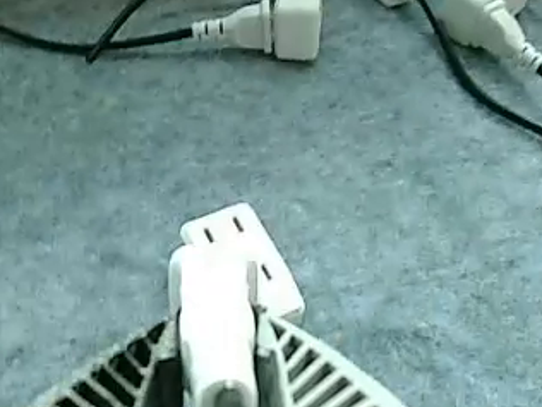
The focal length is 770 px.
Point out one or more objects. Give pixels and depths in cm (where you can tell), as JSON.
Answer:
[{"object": "outlet socket", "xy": [247, 246]}, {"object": "white two-prong plug", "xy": [211, 311], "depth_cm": 12.4}]

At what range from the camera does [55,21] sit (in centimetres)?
38.5

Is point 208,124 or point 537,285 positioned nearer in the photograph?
point 537,285

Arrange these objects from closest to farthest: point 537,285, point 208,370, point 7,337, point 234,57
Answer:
point 208,370 < point 7,337 < point 537,285 < point 234,57

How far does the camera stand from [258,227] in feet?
0.929

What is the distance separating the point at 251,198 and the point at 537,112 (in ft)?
0.469

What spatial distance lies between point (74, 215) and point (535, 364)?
0.183 metres

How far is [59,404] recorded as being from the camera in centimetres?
10.2

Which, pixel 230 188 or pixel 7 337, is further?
pixel 230 188

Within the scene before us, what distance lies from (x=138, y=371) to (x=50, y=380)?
163mm

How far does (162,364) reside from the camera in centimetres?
11.6

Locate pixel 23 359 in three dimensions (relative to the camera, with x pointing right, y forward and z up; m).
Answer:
(-0.086, 0.266, -0.054)

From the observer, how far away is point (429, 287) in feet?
0.971

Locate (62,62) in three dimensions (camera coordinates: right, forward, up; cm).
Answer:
(-9.9, 36.6, 6.7)

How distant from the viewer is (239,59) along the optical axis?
375 mm

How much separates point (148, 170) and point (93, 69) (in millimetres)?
71

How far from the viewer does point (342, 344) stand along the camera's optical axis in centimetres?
27.8

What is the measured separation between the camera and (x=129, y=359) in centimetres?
11.5
